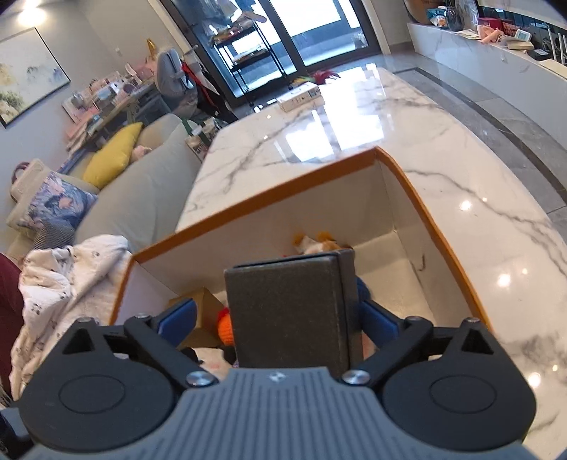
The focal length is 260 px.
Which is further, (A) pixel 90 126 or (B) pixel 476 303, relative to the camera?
(A) pixel 90 126

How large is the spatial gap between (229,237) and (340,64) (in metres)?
2.732

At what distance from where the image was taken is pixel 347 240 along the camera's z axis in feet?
0.940

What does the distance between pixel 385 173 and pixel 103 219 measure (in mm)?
1078

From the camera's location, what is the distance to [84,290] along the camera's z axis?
612mm

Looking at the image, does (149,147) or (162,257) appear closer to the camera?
(162,257)

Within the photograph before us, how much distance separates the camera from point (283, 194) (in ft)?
0.792

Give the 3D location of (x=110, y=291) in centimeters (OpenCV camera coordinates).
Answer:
(-50.7, 16.0, 67.4)

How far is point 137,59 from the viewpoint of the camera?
6.349 feet

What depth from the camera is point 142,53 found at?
1909mm

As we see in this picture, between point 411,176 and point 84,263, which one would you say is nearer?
point 411,176

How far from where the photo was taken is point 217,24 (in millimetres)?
2054

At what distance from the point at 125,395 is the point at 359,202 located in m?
0.244

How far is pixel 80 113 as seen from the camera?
1.487 m

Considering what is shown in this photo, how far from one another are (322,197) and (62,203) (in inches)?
51.25

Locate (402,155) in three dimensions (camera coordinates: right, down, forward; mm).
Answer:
(190, -128, 363)

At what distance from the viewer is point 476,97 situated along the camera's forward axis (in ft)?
3.289

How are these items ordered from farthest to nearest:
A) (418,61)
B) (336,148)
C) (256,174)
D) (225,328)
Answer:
1. (418,61)
2. (256,174)
3. (336,148)
4. (225,328)

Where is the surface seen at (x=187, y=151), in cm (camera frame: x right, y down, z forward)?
(-48.2, -46.4, 130.5)

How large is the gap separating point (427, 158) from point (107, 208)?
1147 mm

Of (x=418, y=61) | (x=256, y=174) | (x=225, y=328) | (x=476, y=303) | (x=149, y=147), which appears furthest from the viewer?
(x=418, y=61)

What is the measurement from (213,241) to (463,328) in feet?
0.805

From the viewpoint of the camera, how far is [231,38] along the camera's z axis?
1834mm
